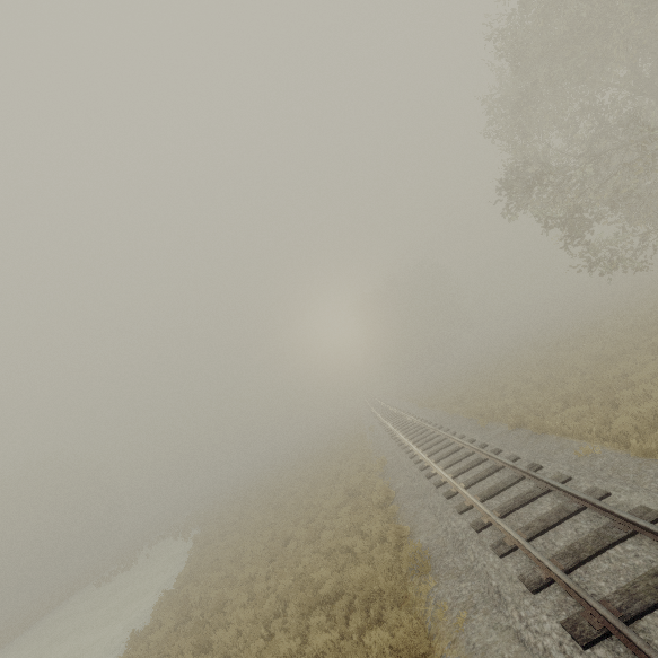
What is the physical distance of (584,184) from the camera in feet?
54.3

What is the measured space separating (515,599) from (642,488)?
3482 millimetres

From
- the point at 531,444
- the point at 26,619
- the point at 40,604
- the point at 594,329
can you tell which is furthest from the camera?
the point at 40,604

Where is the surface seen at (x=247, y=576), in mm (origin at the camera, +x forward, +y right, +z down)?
(13537, -3053, 9342)

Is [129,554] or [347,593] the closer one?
[347,593]

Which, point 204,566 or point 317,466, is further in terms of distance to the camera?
point 317,466

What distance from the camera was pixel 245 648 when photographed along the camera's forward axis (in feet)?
29.4

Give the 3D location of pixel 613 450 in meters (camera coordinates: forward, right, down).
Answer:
(8.80, 7.03, 3.03)

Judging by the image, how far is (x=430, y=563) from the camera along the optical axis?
818cm

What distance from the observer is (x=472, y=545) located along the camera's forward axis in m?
7.70

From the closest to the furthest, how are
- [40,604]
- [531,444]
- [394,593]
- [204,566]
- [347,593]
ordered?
[394,593], [347,593], [531,444], [204,566], [40,604]

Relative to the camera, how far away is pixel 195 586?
1624 cm

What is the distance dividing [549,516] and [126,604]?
26558 mm

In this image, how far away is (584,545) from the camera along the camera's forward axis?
5944mm

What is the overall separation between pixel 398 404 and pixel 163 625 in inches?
1205

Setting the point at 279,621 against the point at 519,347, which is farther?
the point at 519,347
